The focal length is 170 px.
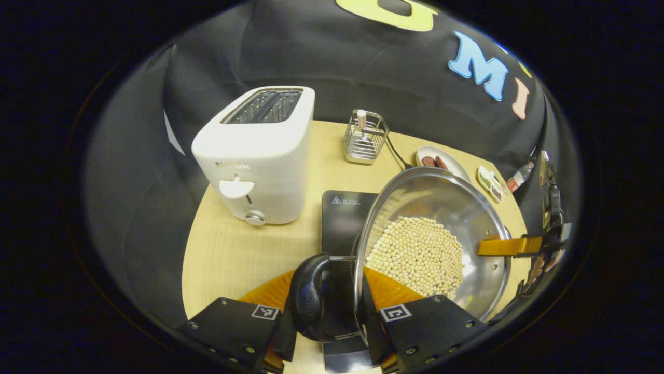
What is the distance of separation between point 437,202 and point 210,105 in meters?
0.609

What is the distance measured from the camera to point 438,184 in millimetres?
194

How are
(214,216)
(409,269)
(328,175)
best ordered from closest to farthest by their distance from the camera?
(409,269)
(214,216)
(328,175)

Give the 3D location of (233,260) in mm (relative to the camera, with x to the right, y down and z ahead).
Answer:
(-139, 113, 186)

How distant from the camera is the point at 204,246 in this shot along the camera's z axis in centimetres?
18.5

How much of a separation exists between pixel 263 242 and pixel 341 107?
40.4 centimetres

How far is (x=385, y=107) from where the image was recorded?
39.0cm

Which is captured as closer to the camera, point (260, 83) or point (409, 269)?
point (409, 269)

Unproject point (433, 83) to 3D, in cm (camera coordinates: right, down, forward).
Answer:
(28.3, -33.6, 29.6)

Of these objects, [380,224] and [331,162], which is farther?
[331,162]

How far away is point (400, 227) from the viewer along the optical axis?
0.664 feet

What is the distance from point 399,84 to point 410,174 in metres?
0.338

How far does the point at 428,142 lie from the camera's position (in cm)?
43.3

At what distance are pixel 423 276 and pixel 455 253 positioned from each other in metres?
0.084

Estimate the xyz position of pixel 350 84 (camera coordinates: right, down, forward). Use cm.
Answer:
(4.7, -29.8, 33.2)

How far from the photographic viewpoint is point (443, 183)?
19.3 cm

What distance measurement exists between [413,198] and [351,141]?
7.03 inches

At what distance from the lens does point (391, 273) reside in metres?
0.161

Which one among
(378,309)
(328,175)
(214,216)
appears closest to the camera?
(378,309)

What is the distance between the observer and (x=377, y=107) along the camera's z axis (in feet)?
1.281

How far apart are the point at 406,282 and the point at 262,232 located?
0.212m

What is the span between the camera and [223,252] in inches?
7.43

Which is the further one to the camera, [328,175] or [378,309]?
[328,175]
